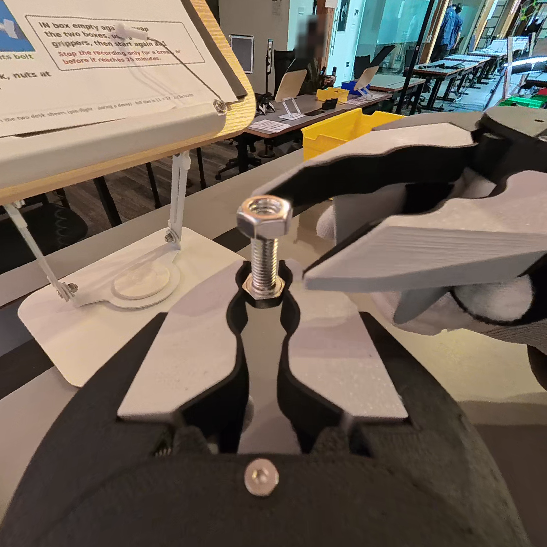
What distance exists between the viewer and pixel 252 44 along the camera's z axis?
120.33 inches

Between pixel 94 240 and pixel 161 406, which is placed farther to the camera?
pixel 94 240

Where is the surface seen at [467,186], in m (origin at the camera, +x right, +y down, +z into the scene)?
(0.089, -0.040, 0.134)

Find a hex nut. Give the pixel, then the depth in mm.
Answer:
(263, 219), 87 mm

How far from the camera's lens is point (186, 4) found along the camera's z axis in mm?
270

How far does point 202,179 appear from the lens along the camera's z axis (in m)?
1.806

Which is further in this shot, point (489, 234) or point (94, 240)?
point (94, 240)

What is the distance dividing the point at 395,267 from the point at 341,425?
0.137 ft

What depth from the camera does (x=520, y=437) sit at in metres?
0.215

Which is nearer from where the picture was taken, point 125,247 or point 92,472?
point 92,472

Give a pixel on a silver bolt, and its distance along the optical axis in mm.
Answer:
[264,263], 102 mm

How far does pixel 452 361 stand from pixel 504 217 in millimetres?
234

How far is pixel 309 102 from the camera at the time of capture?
3.026 metres

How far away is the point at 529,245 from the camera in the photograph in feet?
0.246

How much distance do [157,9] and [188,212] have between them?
251 mm

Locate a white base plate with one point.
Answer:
[95,331]

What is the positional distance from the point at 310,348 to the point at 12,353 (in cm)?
31.4

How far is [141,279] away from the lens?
31.6cm

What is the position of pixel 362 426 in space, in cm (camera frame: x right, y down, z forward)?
(2.0, 3.4, 6.0)

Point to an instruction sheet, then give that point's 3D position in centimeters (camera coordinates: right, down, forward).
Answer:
(77, 65), at (-13.9, -14.7, 19.7)

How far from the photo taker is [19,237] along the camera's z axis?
1293mm
